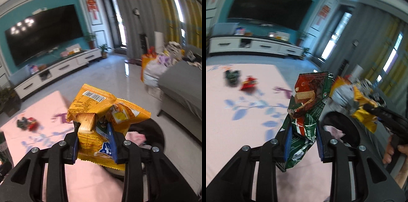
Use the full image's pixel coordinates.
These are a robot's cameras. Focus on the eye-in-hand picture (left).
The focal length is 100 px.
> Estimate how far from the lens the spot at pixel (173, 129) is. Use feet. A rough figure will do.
2
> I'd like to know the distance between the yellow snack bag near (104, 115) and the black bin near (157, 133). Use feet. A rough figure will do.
1
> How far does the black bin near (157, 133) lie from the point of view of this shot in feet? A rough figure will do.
1
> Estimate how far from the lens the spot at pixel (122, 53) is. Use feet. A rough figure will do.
8
